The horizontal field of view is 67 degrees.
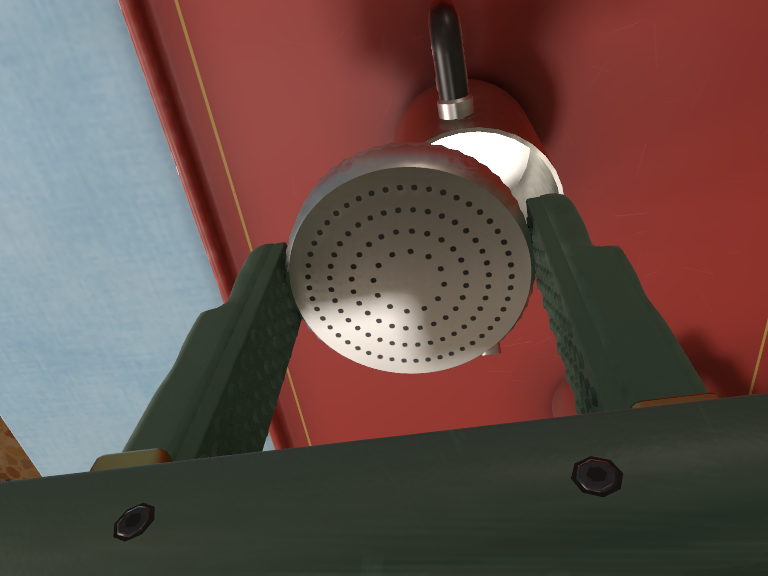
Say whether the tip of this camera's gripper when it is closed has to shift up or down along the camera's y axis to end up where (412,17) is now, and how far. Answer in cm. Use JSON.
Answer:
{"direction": "up", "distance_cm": 10.8}

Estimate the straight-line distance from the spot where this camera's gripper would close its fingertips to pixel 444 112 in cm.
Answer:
7.9

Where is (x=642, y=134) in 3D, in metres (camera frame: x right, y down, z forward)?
(0.121, -0.072, 0.270)

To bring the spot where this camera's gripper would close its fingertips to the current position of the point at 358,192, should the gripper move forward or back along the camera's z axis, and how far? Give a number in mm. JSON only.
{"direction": "back", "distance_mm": 23}

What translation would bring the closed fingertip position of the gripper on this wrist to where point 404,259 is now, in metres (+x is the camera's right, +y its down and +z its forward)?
(-0.002, 0.002, -0.014)

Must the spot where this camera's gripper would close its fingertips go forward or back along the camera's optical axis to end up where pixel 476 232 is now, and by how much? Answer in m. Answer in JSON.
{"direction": "back", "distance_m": 0.019}

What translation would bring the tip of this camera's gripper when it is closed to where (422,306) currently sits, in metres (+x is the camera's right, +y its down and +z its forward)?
(0.003, 0.014, -0.007)

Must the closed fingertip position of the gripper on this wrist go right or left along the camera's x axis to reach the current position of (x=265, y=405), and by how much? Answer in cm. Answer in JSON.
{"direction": "left", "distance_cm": 3.1}

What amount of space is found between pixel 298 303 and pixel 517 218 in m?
0.06

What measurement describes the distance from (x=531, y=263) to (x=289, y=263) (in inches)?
2.29

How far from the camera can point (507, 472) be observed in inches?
2.34

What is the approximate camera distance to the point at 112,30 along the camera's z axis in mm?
265

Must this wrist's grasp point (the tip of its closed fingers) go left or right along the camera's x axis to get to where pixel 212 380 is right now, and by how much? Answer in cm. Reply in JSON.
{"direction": "left", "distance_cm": 3.9}

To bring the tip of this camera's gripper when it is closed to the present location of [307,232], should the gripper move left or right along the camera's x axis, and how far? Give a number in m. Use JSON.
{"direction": "left", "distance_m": 0.025}

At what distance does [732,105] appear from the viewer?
0.26m

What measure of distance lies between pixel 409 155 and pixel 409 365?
0.06 meters

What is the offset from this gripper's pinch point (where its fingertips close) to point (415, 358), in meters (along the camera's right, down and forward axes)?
(0.002, 0.028, 0.002)

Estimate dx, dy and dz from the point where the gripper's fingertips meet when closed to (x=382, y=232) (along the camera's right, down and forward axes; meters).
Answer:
(-0.007, -0.004, -0.018)

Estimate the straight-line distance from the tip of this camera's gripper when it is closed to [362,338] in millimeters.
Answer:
26

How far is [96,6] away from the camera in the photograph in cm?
26.0
